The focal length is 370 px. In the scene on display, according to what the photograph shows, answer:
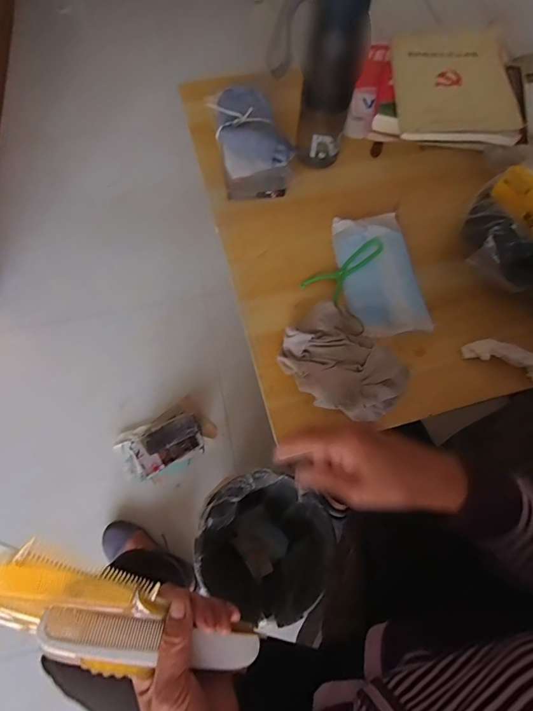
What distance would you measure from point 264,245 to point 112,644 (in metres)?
0.473

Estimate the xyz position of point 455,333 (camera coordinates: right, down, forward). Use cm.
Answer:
(25.5, -3.0, 49.5)

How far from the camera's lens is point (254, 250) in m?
0.537

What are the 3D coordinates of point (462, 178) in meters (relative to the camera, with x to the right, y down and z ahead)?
(0.337, -0.306, 0.632)

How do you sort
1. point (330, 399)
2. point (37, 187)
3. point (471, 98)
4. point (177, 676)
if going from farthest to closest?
point (37, 187)
point (471, 98)
point (330, 399)
point (177, 676)

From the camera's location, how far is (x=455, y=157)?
0.616 m

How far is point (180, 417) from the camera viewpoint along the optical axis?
950 millimetres

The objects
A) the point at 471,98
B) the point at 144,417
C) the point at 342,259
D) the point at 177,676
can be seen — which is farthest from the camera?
the point at 144,417

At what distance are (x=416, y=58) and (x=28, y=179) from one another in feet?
4.373

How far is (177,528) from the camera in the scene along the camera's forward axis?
0.900 metres

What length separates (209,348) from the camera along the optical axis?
103.4 centimetres

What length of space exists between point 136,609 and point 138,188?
1.364 meters

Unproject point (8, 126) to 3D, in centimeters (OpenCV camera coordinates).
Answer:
(-96.0, -85.1, 136.3)

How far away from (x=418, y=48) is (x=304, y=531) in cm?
93.6

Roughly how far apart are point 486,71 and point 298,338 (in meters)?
0.589

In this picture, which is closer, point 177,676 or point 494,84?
point 177,676

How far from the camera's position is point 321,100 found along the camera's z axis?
1.696 ft

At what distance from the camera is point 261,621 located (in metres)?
0.600

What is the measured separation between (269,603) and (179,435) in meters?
0.438

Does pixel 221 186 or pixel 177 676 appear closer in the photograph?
pixel 177 676

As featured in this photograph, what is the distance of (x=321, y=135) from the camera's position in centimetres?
55.0

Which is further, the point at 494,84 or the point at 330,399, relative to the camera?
the point at 494,84

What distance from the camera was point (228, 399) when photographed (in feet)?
3.282
